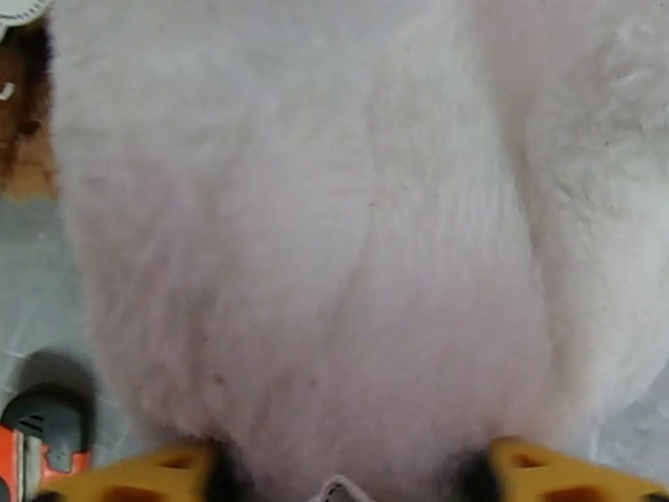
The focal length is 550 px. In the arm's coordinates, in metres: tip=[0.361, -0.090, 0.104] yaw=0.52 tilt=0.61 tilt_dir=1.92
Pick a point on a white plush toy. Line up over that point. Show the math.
White plush toy: at (316, 286)
Where the gripper would land: (362, 457)
Offset right in the image ~ -0.008 m
Offset up in the image ~ 0.032 m
Image right, in the arm's axes = (cos(yaw), sin(yaw)) = (cos(0.52), sin(0.52)) = (0.868, 0.497)
Image up, in the arm's axes = (-sin(yaw), cos(yaw)) = (-0.497, 0.868)
Move = offset right * image right + offset up * image up = -0.008 * (0.868, 0.497) + 0.032 * (-0.497, 0.868) = (-0.023, 0.024) m
New position = tip + move = (0.361, -0.090) + (-0.023, 0.024) = (0.338, -0.066) m
Distance to move = sqrt((-0.023)**2 + 0.024**2) = 0.033 m
Lined up to begin with (within 0.02 m)? 0.033 >= 0.02, so no
